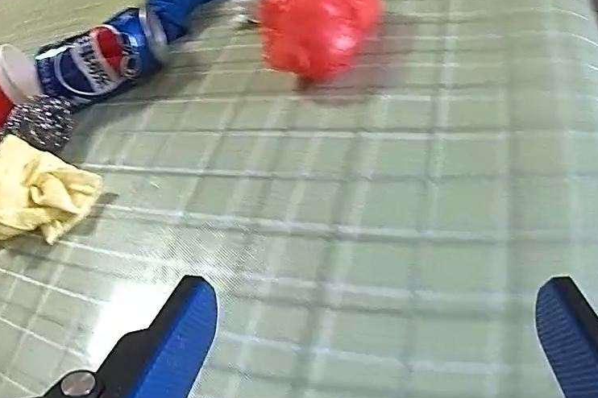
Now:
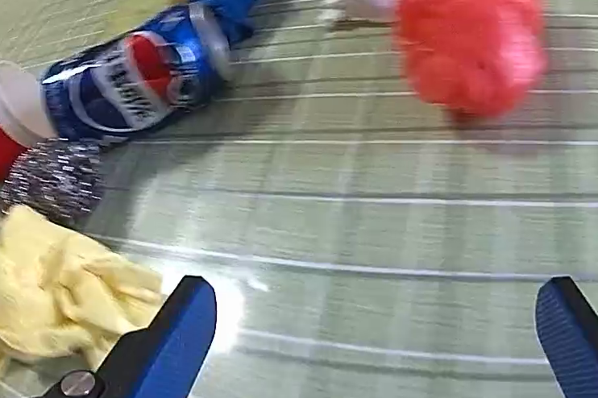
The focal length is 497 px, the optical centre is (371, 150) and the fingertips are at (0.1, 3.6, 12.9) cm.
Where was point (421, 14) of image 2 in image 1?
[276, 11]
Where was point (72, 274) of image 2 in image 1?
[41, 175]
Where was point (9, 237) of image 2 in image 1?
[2, 150]
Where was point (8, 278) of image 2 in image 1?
out of view
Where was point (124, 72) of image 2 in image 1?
[91, 51]
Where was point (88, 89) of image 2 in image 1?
[67, 63]
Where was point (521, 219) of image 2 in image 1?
[326, 145]
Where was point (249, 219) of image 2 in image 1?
[160, 147]
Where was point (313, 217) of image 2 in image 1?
[199, 145]
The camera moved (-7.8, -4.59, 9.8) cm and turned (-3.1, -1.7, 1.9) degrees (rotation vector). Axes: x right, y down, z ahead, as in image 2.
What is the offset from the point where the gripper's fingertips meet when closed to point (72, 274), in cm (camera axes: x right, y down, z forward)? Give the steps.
Same point in image 1: (41, 175)
Lens distortion: too large to triangulate
Estimated depth ≈ 18.5 cm
Right of the camera ≈ -13.2 cm
Down from the camera ≈ 5.5 cm
Offset = (right, down, depth) - fingertips = (-13.2, 5.5, 18.5) - (0.1, 3.6, 12.9) = (-13.3, 1.9, 5.6) cm
Between the fingers? no
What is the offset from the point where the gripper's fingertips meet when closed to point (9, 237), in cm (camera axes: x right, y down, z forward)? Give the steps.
Same point in image 1: (2, 150)
Lens distortion: too large to triangulate
Estimated depth ≈ 18.3 cm
Right of the camera ≈ -16.9 cm
Down from the camera ≈ 4.1 cm
Offset = (right, down, depth) - fingertips = (-16.9, 4.1, 18.3) - (0.1, 3.6, 12.9) = (-17.0, 0.5, 5.4) cm
Between the fingers? no
